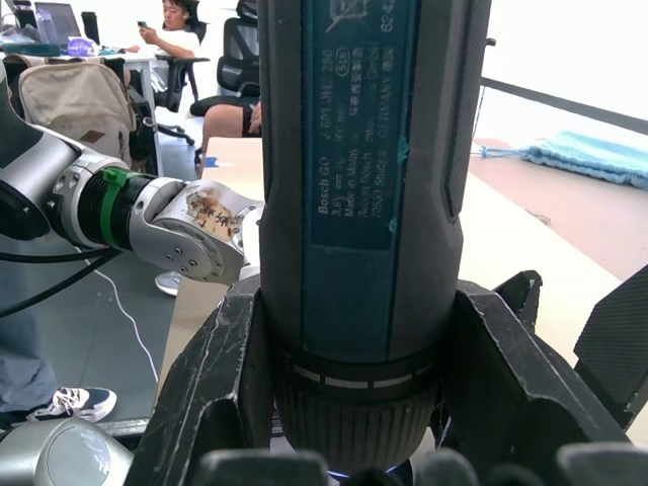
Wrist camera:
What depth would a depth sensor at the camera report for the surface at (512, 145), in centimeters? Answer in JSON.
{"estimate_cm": 74.2}
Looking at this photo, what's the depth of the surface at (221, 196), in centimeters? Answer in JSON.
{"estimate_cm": 24.3}
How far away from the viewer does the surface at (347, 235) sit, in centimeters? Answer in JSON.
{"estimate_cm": 6.3}
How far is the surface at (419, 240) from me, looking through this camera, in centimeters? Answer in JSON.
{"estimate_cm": 6.2}
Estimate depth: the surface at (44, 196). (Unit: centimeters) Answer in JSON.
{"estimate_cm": 24.7}
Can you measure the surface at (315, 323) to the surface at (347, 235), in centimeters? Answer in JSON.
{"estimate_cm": 1.7}
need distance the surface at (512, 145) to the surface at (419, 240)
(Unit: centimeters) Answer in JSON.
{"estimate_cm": 77.9}
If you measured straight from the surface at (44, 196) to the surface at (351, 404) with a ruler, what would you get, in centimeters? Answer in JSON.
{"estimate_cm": 25.6}
